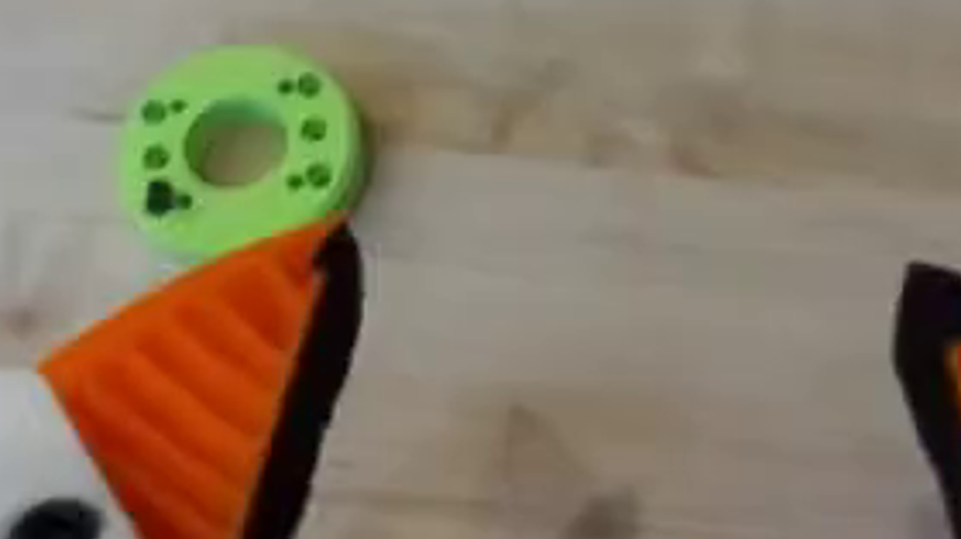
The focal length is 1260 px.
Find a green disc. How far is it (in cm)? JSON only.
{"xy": [245, 97], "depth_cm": 46.5}
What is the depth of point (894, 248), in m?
0.458
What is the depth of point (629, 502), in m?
0.421
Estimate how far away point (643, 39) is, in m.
0.496
